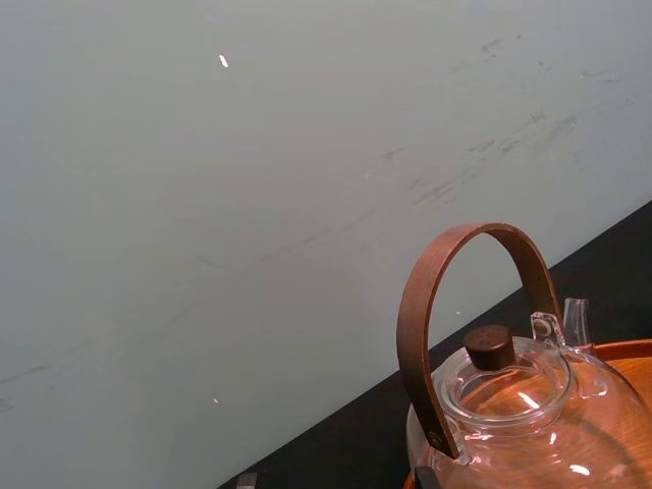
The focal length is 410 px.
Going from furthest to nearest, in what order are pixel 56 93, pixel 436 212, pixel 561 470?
pixel 436 212
pixel 56 93
pixel 561 470

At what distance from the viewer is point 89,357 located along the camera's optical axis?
35.8 centimetres

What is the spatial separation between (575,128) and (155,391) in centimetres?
55.0

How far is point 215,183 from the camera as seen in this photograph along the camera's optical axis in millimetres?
369

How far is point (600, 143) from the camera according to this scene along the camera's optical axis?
0.50 metres

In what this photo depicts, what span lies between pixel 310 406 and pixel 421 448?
0.733 ft

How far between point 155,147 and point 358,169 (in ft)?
0.62

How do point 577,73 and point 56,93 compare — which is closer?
point 56,93

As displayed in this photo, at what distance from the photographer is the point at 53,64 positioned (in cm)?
32.5

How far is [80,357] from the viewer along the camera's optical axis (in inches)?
14.02

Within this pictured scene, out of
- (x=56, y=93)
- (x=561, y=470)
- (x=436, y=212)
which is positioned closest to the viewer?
(x=561, y=470)

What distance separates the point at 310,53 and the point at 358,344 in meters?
0.29

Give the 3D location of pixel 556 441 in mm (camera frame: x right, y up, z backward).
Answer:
(105, -91, -185)

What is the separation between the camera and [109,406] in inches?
14.48

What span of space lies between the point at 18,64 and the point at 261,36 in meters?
0.20

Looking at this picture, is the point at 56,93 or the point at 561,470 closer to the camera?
the point at 561,470

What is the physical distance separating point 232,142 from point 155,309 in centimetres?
16.8

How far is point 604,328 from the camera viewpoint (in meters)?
0.32

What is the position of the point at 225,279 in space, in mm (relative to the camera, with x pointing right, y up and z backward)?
(-98, -33, -381)

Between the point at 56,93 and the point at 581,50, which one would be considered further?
the point at 581,50

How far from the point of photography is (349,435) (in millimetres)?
372

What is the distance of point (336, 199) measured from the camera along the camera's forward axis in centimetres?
40.3

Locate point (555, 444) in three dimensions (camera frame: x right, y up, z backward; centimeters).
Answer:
(10.4, -9.2, -18.4)
